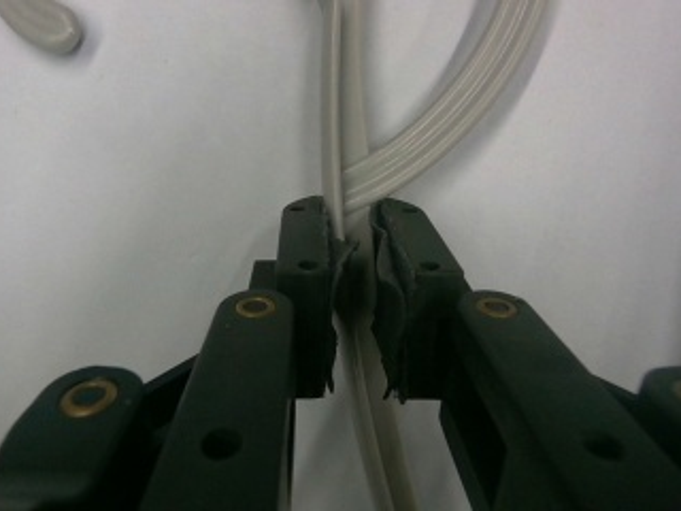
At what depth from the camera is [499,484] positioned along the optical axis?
0.06 meters

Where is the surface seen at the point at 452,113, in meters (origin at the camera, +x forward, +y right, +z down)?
(0.108, 0.026, -0.033)

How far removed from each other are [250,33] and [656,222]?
4.15 inches

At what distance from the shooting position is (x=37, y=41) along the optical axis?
0.11 m

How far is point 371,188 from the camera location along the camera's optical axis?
0.10 meters

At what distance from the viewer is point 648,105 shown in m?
0.11

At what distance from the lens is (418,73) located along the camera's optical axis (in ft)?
0.36

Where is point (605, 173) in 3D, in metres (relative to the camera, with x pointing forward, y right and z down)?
(0.109, 0.061, -0.019)

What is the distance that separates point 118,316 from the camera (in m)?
0.11

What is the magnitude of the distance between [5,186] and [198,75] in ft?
0.19

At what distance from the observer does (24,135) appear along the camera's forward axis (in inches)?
4.43

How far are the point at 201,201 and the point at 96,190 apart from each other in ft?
0.09

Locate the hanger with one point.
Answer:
(347, 182)

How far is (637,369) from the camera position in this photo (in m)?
0.11
